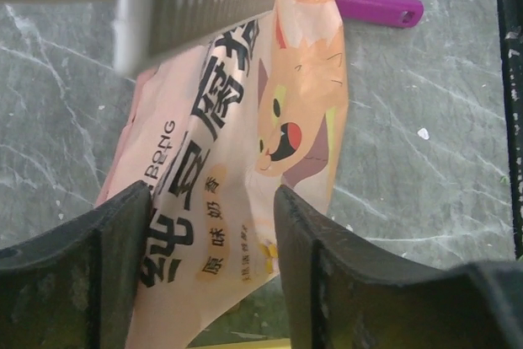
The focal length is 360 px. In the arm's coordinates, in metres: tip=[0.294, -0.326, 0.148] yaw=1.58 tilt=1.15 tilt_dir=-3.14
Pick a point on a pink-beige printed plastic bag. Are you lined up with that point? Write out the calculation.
Pink-beige printed plastic bag: at (232, 133)
Spot straight below the gripper: (212, 191)
Offset right in the image ~ 0.008 m
Offset up in the image ~ 0.022 m
Image right, in the arm's axes = (cos(yaw), sin(yaw)) = (cos(1.58), sin(1.58)) = (-0.009, 1.000)
Image up, in the arm's axes = (-sin(yaw), cos(yaw)) = (-1.000, -0.009)
Move = offset right * image right + offset up * image up = 0.008 * (-0.009, 1.000) + 0.022 * (-1.000, -0.009) = (-0.022, 0.008) m
New position = tip + move = (0.294, -0.326) + (-0.022, 0.008) = (0.272, -0.318) m
Length of the move = sqrt((-0.022)**2 + 0.008**2) = 0.023 m
Lined up (within 0.02 m)? 0.023 >= 0.02, so no
